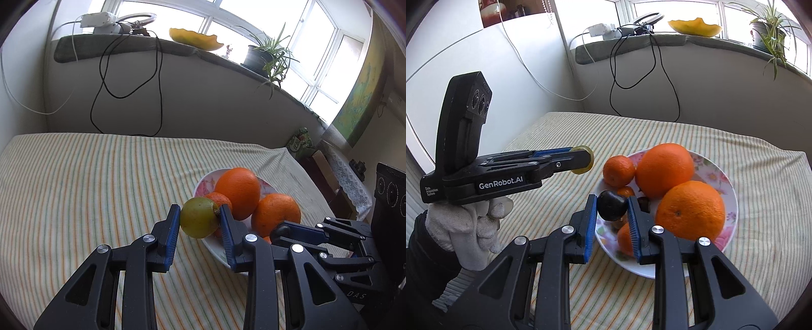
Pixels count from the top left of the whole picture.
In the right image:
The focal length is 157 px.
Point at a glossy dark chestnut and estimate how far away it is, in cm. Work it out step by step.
Position in the image: (612, 208)
Edge pixels: (604, 220), (616, 193)
Apparent span = sqrt((616 - 604)^2 + (220 - 193)^2) = 30 px
Actual span ≈ 2.3 cm
Depth = focal length * actual span / apparent span = 157 * 2.3 / 30 = 12.0 cm
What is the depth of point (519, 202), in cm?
24.5
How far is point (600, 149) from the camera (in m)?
0.304
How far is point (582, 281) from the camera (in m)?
0.139
